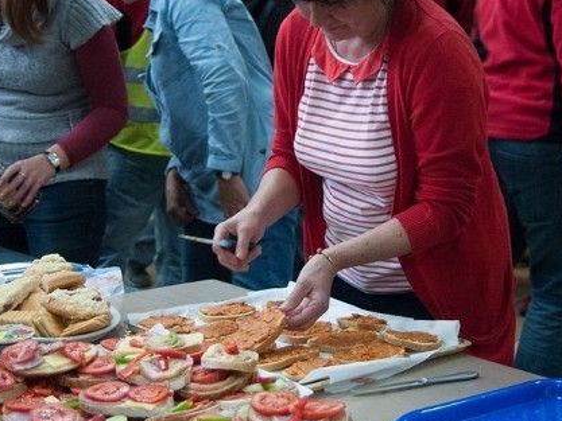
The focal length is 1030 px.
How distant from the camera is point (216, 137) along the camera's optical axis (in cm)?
268

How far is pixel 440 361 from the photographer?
5.32ft

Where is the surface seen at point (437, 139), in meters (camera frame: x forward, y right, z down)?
(1.71, 0.26, -0.12)

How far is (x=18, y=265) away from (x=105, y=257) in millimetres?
1498

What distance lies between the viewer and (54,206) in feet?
8.35

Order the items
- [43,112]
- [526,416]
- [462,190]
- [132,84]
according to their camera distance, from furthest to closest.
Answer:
[132,84] → [43,112] → [462,190] → [526,416]

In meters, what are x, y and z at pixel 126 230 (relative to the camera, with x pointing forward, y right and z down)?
(3.73, -0.54, 0.07)

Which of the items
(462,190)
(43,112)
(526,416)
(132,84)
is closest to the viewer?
(526,416)

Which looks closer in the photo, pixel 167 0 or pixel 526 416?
pixel 526 416

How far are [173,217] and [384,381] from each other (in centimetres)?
153

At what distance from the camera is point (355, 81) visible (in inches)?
71.3

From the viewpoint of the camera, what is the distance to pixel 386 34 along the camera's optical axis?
1772 mm

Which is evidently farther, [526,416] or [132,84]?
[132,84]

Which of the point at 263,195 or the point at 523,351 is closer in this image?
the point at 263,195

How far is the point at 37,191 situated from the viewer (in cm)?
245

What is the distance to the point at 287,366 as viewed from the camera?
157 cm

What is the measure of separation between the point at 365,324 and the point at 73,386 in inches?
19.4

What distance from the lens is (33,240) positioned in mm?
2572

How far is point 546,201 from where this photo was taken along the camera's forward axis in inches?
116

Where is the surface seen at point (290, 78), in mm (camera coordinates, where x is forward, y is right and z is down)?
(1953, 18, -250)

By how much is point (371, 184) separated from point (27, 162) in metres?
0.96

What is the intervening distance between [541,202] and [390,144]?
1310 mm

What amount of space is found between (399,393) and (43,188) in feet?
4.30
